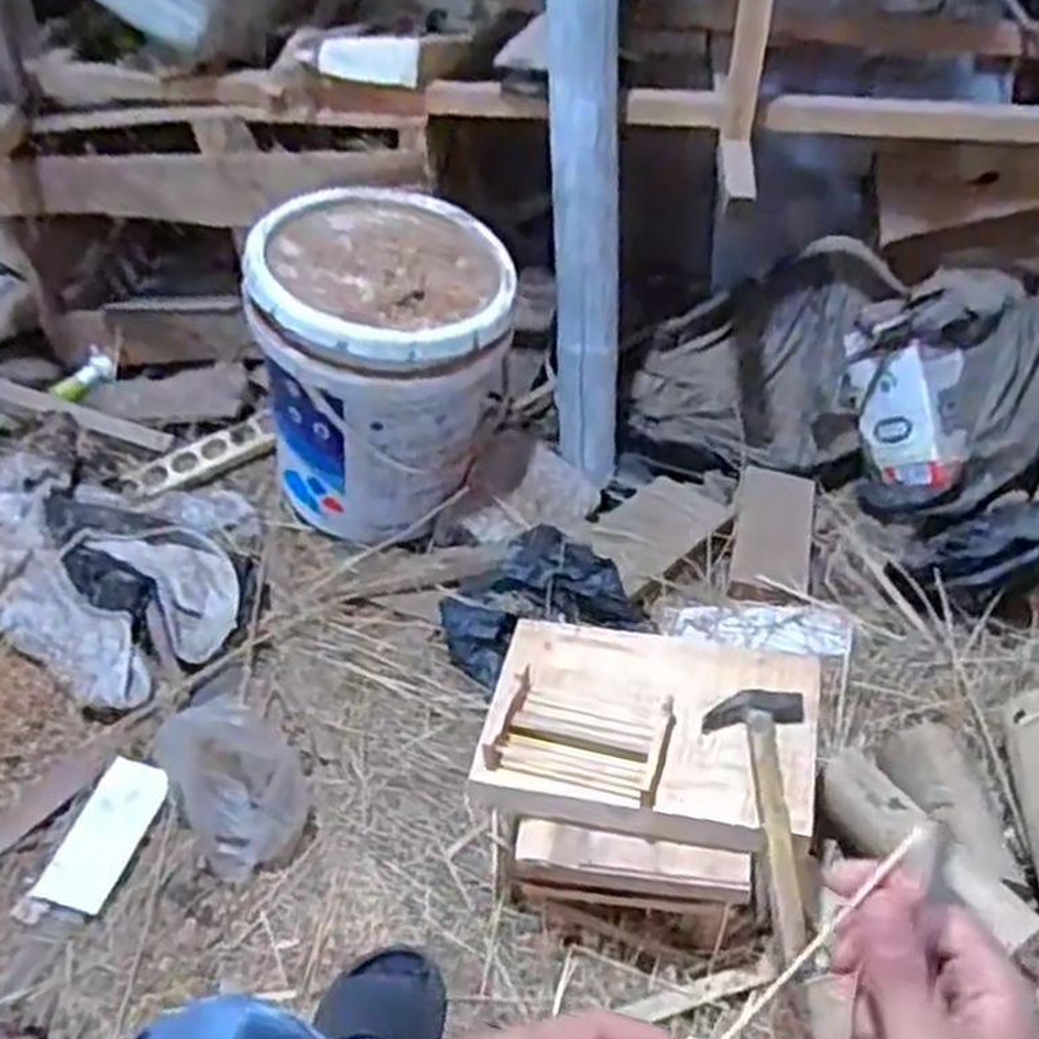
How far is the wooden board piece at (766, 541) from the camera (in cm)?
135.2
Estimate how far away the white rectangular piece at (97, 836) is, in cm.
104.3
